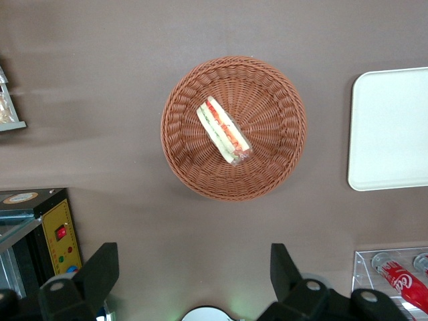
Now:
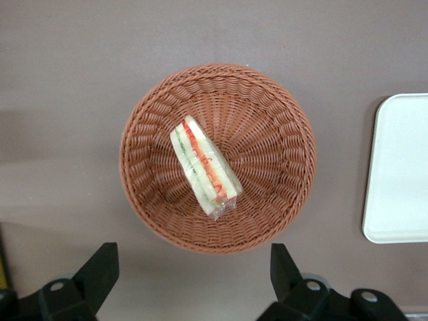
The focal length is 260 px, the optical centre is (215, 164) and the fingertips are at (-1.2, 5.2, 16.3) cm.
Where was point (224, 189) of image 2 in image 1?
[240, 144]
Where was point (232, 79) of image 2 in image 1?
[241, 67]
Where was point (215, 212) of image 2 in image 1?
[234, 162]
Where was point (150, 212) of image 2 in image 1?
[183, 171]
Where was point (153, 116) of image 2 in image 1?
[183, 97]
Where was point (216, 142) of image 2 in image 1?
[231, 115]
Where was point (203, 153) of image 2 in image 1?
[223, 121]
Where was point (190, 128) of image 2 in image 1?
[212, 104]
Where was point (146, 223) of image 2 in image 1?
[181, 179]
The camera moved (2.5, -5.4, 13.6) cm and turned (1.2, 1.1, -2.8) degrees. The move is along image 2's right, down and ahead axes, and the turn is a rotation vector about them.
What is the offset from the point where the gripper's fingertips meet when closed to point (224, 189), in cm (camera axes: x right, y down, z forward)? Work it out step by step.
Match in image 1: (240, 144)
Lens distortion: small
Without the rotation = (240, 144) rotated by (-1.2, -1.1, 2.8) degrees = (236, 151)
Parallax in y = 151 - 189 = -38 px
Pixels from centre = 151 - 164 = -13 px
Depth = (focal length * move down - pixels from centre * move ahead) / parallax = (260 * (-5.4) - (-13) * 13.6) / (-38) = (-1404 - (-176.8)) / (-38) = -1227.2 / (-38) = 32.3 cm
Right of the camera: about 1.0 cm
Down from the camera: about 3.2 cm
From the fingertips = (right, down, depth) - fingertips = (1.0, 3.2, 32.3) - (-1.2, 5.2, 16.3) = (2.2, -2.0, 16.0) cm
Between the fingers? no
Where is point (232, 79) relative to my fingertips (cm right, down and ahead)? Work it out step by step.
Match in image 1: (241, 67)
Lens distortion: small
Without the rotation = (241, 67) rotated by (-1.2, -1.1, 2.8) degrees = (240, 75)
Parallax in x = 240 - 232 = 8 px, too small to triangulate
Depth: about 36.1 cm
Right of the camera = (x - centre x) * depth / focal length = (232 - 215) * 36.1 / 260 = 2.4 cm
Down from the camera = (y - centre y) * depth / focal length = (79 - 164) * 36.1 / 260 = -11.8 cm
From the fingertips = (right, down, depth) - fingertips = (2.4, -11.8, 36.1) - (-1.2, 5.2, 16.3) = (3.6, -17.0, 19.8) cm
Between the fingers? no
